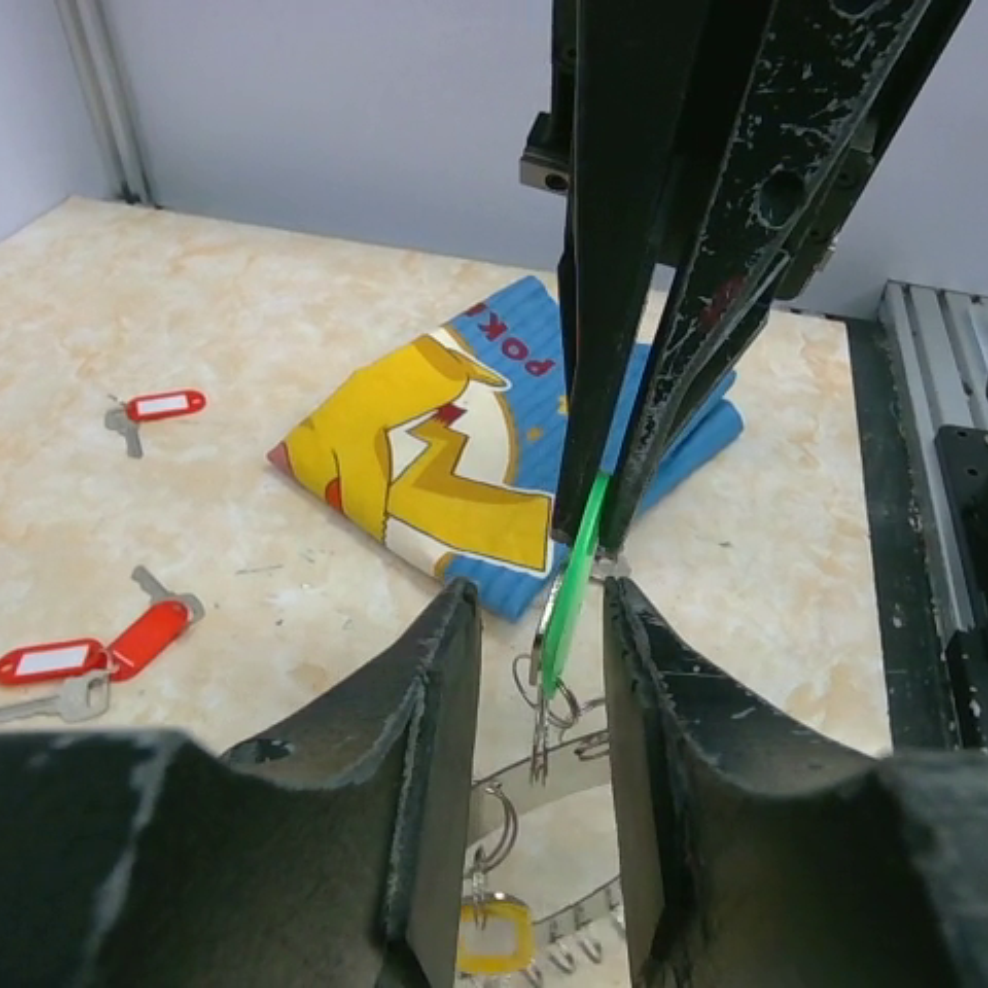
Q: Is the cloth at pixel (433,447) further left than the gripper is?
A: Yes.
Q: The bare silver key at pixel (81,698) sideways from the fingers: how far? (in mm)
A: Left by 211 mm.
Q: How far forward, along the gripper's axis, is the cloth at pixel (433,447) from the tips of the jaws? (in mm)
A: 245 mm.
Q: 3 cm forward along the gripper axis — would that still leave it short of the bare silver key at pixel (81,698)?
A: Yes.
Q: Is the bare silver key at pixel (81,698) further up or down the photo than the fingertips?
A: Down.
